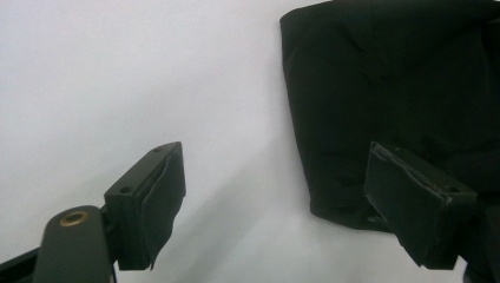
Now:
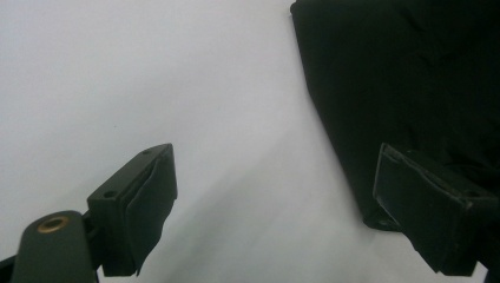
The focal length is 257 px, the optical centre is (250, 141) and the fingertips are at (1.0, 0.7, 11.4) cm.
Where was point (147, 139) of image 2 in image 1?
[152, 141]
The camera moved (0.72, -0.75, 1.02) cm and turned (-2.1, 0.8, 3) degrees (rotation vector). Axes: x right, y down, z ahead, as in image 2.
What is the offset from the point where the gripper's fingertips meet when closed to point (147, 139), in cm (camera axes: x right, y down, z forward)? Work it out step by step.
In image 1: (152, 141)
Lens distortion: small
With the camera's turn undone = (152, 141) rotated by (2.1, -0.8, -3) degrees = (148, 137)
Disparity in y = 137 − 139 = -2 px, too small to triangulate
Depth by eye ≈ 14.8 cm
Right of the camera = (x − centre x) × depth ÷ focal length = (147 − 250) × 14.8 ÷ 257 = -5.9 cm
Down from the camera = (y − centre y) × depth ÷ focal length = (139 − 141) × 14.8 ÷ 257 = -0.1 cm
Offset = (right, down, depth) − fingertips = (-5.9, -0.1, 14.8) − (1.0, 0.7, 11.4) = (-6.9, -0.8, 3.4) cm
Would the fingertips close on that exact spot? no
